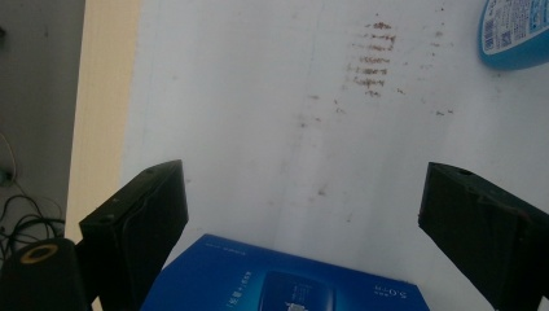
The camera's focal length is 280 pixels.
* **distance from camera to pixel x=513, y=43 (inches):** 8.6
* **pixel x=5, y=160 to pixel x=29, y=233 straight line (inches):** 13.5
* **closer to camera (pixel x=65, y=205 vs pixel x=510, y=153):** pixel x=510, y=153
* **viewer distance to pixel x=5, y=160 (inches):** 48.4
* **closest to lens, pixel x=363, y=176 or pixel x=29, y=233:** pixel x=363, y=176
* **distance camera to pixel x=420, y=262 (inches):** 11.8
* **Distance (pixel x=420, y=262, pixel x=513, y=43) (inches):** 8.6
